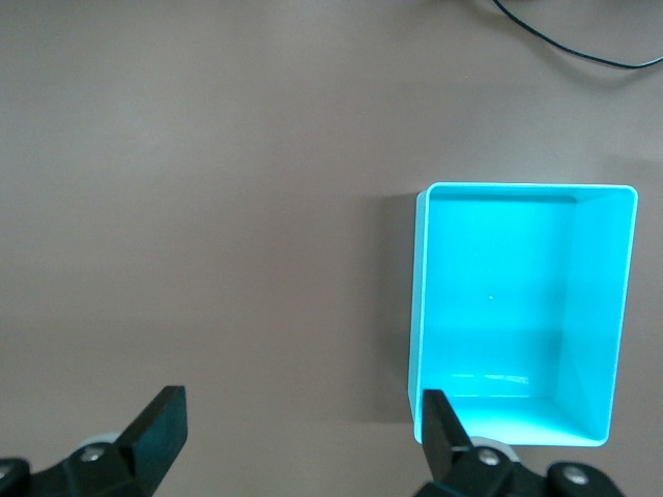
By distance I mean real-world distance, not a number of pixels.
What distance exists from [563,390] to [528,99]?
41.5 cm

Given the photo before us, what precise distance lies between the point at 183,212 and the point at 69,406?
34.6cm

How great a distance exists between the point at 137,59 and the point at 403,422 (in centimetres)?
63.3

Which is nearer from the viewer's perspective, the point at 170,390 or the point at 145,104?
the point at 170,390

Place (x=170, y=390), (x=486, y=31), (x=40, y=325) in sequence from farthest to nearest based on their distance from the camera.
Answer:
(x=40, y=325) → (x=486, y=31) → (x=170, y=390)

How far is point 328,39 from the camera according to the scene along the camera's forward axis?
523 mm

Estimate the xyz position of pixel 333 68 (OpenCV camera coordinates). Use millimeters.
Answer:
(-1, -240, 528)

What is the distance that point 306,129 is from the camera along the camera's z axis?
0.539 m

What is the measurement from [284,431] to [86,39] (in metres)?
0.610

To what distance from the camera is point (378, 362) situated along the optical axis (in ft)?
1.923

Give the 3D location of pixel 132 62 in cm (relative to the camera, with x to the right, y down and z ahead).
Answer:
(-26.8, -24.9, 52.7)

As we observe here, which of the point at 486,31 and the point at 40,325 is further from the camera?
the point at 40,325

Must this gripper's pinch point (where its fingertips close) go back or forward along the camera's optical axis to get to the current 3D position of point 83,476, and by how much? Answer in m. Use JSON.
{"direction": "back", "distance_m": 0.067}

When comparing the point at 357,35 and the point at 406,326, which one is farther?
the point at 406,326

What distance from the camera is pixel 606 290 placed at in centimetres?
49.9

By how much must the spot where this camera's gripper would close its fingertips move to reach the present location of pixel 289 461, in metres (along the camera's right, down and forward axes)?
(-0.057, 0.263, 0.445)

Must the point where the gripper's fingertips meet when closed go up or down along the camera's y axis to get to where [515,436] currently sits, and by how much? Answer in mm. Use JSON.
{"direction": "down", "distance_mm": 179}

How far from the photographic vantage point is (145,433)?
0.387 ft

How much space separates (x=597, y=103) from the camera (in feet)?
1.745

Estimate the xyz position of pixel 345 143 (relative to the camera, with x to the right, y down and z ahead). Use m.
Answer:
(0.016, -0.144, 0.541)

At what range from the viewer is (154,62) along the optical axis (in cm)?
52.7

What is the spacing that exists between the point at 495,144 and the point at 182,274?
469mm

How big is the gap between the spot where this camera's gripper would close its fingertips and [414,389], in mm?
392

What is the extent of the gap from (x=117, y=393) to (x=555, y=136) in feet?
2.385

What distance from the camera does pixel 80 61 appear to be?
527 millimetres

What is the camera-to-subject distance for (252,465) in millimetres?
610

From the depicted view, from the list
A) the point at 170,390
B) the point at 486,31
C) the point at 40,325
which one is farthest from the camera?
the point at 40,325
